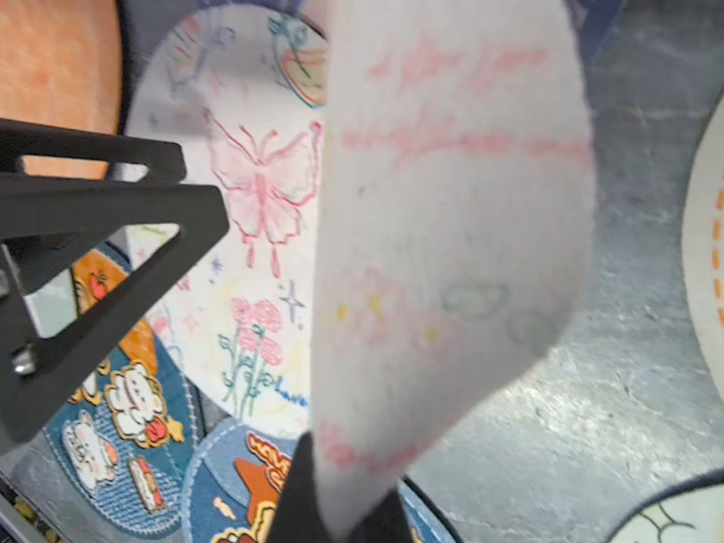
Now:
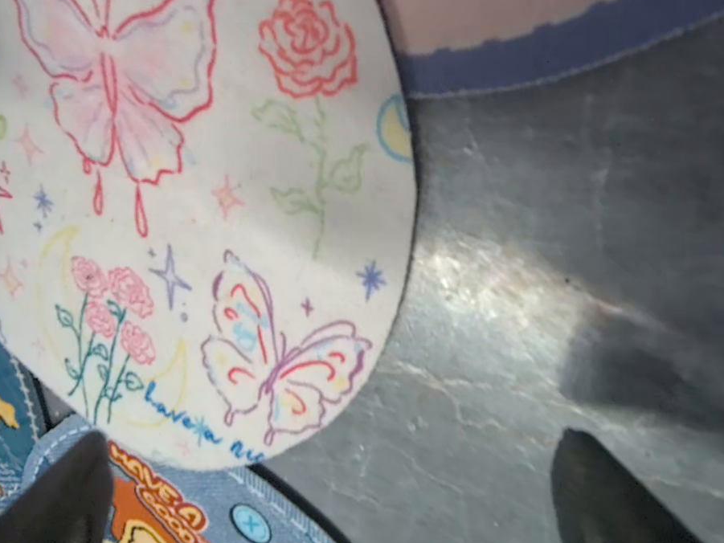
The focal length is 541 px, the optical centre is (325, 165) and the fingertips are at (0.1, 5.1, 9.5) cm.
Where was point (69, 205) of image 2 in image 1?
[232, 264]
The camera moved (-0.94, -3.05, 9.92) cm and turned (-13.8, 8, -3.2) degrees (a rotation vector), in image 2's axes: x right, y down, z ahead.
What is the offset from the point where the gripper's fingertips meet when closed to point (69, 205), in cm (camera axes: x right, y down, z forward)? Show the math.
Same point in image 1: (232, 264)
Lens distortion: small
Without the rotation = (232, 264) rotated by (13.8, -8, 3.2) degrees = (151, 126)
Shift in x = 151 - 69 = 82 px
Pixels from centre = 151 - 325 = -174 px
Depth = (focal length * move right - pixels from centre * move ahead) / shift = (541 * (-0.94) - (-174) * 9.92) / 82 = (-508.54 - (-1726.08)) / 82 = 1217.54 / 82 = 14.8 cm
Right of the camera = (x - centre x) * depth / focal length = (69 - 325) * 14.8 / 541 = -7.0 cm
Down from the camera = (y - centre y) * depth / focal length = (205 - 165) * 14.8 / 541 = 1.1 cm
Offset = (right, down, depth) - fingertips = (-7.0, 1.1, 14.8) - (0.1, 5.1, 9.5) = (-7.1, -4.0, 5.3) cm
Is that point where the fingertips would close? no
